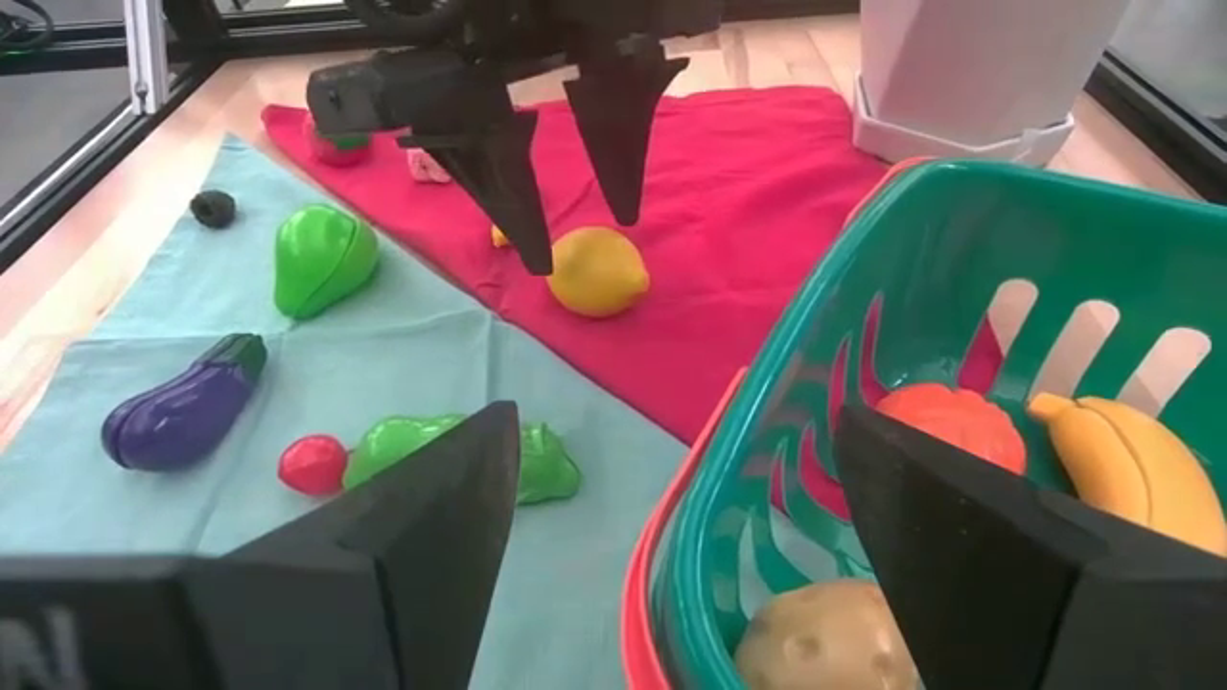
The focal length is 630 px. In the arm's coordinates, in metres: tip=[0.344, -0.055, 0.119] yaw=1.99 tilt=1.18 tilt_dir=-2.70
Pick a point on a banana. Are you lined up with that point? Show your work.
Banana: pixel (1135, 470)
Spot straight below the gripper: (673, 544)
Gap right in the picture ≈ 0.153 m
Gap up in the picture ≈ 0.052 m
Picture right, in the arm's axes = (cos(yaw), sin(yaw)) = (cos(1.99), sin(1.99)) = (-0.407, 0.913)
Picture up, in the arm's axes = (-sin(yaw), cos(yaw)) = (-0.913, -0.407)
Move = gap right · picture right + gap up · picture up = 0.153 · (-0.407, 0.913) + 0.052 · (-0.913, -0.407) = (-0.110, 0.119) m
Target = tip + move = (0.344, -0.055) + (-0.110, 0.119) = (0.234, 0.064) m
Length of the move = √((-0.110)² + 0.119²) = 0.162 m
Lined up (within 0.02 m)? 0.162 ≥ 0.02, so no
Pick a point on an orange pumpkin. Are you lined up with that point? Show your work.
Orange pumpkin: pixel (948, 413)
Spot straight below the gripper: (673, 544)
Gap right in the picture ≈ 0.103 m
Gap up in the picture ≈ 0.080 m
Picture right, in the arm's axes = (cos(yaw), sin(yaw)) = (cos(1.99), sin(1.99)) = (-0.407, 0.913)
Picture up, in the arm's axes = (-sin(yaw), cos(yaw)) = (-0.913, -0.407)
Move = gap right · picture right + gap up · picture up = 0.103 · (-0.407, 0.913) + 0.080 · (-0.913, -0.407) = (-0.115, 0.061) m
Target = tip + move = (0.344, -0.055) + (-0.115, 0.061) = (0.229, 0.006) m
Length of the move = √((-0.115)² + 0.061²) = 0.130 m
Lined up (within 0.02 m)? 0.130 ≥ 0.02, so no
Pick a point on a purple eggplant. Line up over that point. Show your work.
Purple eggplant: pixel (167, 424)
Spot straight below the gripper: (673, 544)
Gap right in the picture ≈ -0.198 m
Gap up in the picture ≈ 0.094 m
Picture right, in the arm's axes = (cos(yaw), sin(yaw)) = (cos(1.99), sin(1.99)) = (-0.407, 0.913)
Picture up, in the arm's axes = (-sin(yaw), cos(yaw)) = (-0.913, -0.407)
Move = gap right · picture right + gap up · picture up = -0.198 · (-0.407, 0.913) + 0.094 · (-0.913, -0.407) = (-0.005, -0.219) m
Target = tip + move = (0.344, -0.055) + (-0.005, -0.219) = (0.339, -0.274) m
Length of the move = √((-0.005)² + (-0.219)²) = 0.219 m
Lined up before moving (within 0.02 m)? 0.219 ≥ 0.02, so no
